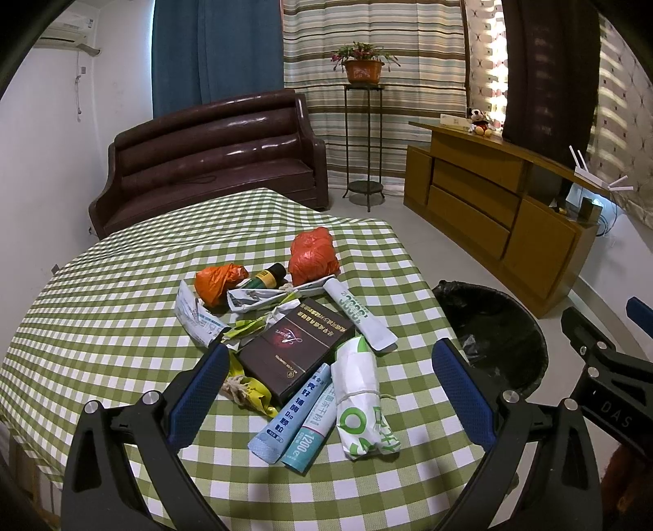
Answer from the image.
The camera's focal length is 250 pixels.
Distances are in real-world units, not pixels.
Based on this photo, what's the distance between the spot at <133, 210> and the spot at <349, 121>? Write numbers in words. One hundred eighty-two centimetres
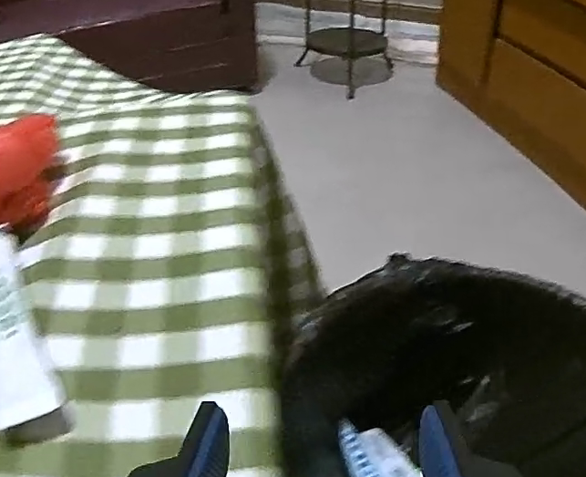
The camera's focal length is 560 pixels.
Based on this photo, what's the distance between the spot at <331, 404> and the spot at <13, 101>? Write numbers in words. Thirty-five centimetres
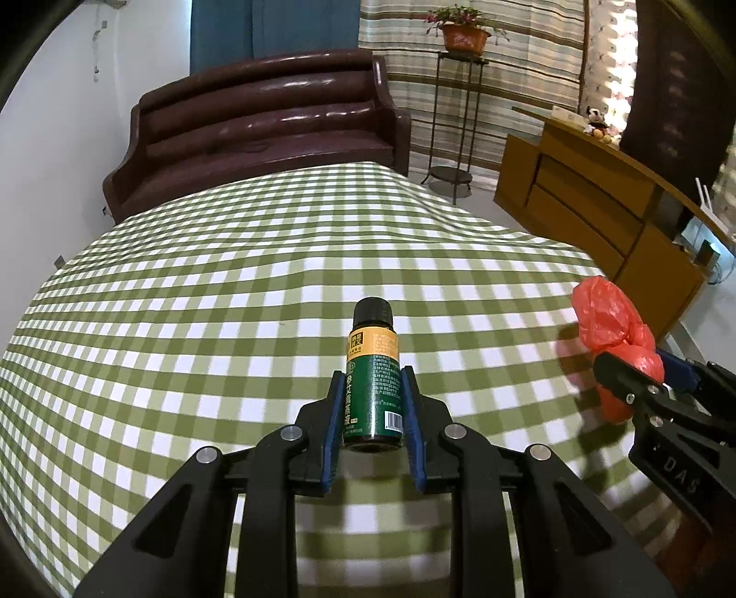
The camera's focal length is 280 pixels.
Based on this photo, what's the distance between the spot at <301, 187> and the spot at <553, 278>? Write numbers in words. Thirty-five centimetres
